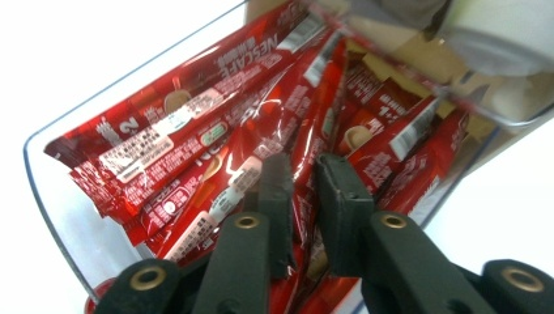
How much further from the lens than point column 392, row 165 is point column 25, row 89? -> 7 cm
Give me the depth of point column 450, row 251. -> 18 cm
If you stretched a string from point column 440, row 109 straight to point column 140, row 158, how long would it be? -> 13 cm
